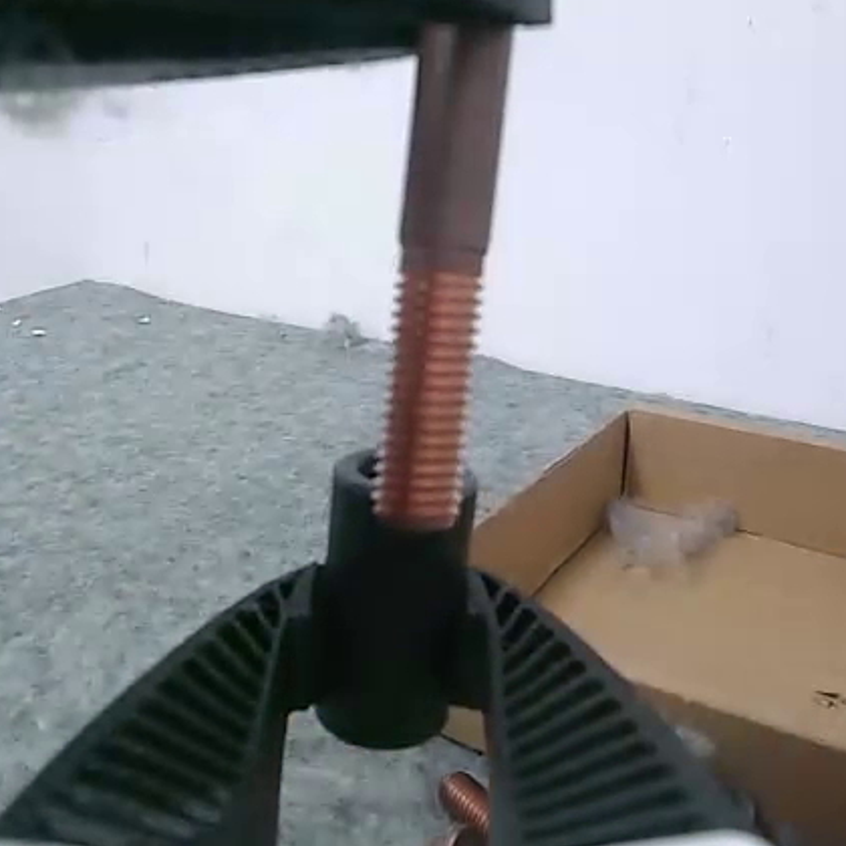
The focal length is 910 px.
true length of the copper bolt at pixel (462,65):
5.7 centimeters
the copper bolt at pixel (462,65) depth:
9.6 centimeters
